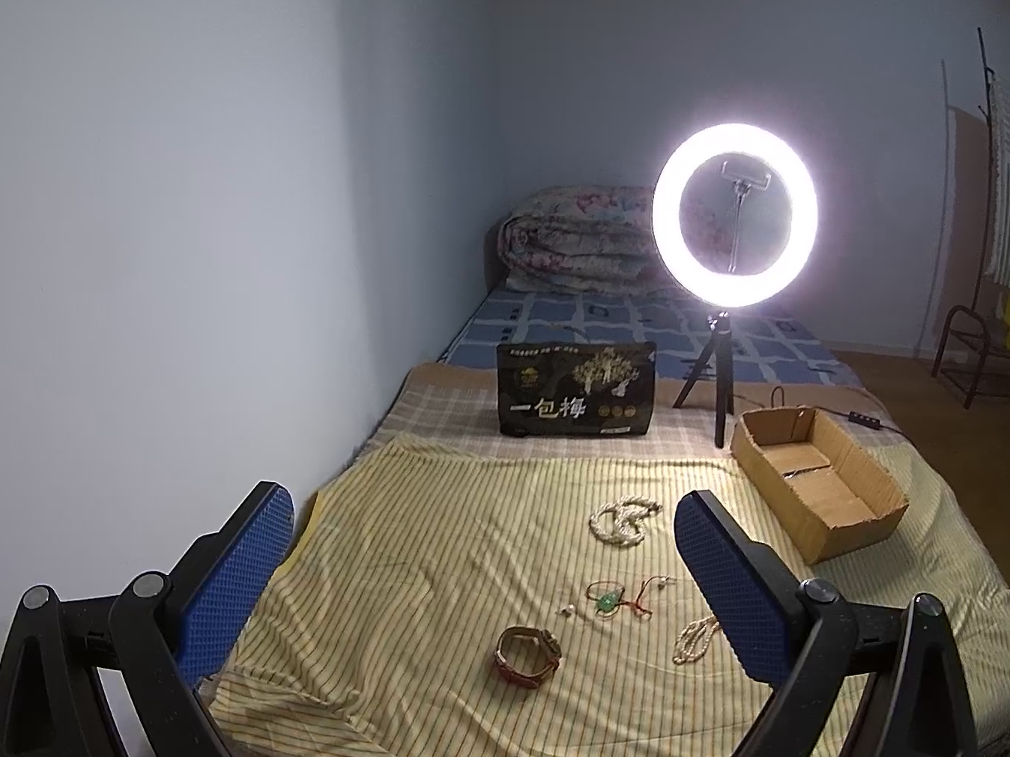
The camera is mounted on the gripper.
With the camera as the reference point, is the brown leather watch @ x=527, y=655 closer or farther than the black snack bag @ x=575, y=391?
Closer.
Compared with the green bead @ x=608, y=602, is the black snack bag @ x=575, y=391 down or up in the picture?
Up.
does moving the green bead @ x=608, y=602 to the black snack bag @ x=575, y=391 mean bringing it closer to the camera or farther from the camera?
Farther.
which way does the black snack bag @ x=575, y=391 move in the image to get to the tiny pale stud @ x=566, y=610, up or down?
Down.
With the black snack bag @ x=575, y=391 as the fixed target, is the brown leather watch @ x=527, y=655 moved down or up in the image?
Up.
